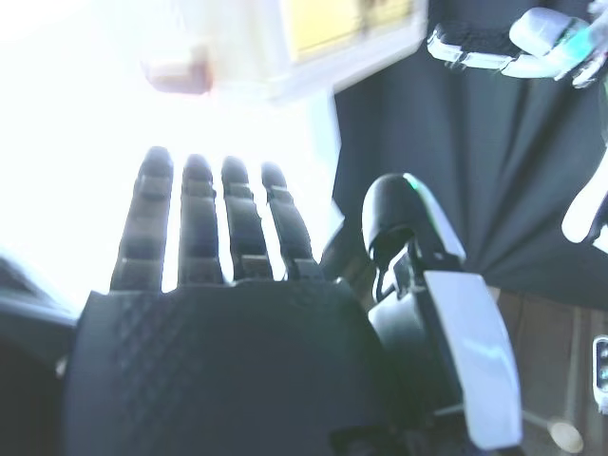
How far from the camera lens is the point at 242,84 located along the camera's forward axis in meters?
0.176

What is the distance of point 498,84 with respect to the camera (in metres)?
0.664

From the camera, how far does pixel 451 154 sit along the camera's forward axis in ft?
2.668

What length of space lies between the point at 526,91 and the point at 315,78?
704mm

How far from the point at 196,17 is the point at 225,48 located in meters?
0.024

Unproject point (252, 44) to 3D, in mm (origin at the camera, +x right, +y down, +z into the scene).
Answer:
(-29, -108, 159)

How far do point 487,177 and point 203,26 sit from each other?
85.2 centimetres

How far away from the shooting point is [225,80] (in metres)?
0.179

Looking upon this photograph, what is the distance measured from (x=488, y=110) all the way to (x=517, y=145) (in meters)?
0.116

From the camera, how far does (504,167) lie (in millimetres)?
772

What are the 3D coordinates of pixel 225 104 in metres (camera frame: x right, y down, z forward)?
(-0.051, -0.089, 0.189)

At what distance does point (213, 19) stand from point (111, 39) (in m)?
0.099

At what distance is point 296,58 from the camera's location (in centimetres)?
18.0

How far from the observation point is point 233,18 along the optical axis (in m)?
0.154

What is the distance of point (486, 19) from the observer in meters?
0.593

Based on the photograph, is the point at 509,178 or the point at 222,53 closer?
the point at 222,53

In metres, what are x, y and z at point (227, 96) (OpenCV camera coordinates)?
(-0.048, -0.092, 0.185)

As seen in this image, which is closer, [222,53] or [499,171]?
[222,53]

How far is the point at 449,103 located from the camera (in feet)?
2.416

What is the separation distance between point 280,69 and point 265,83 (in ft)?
0.043
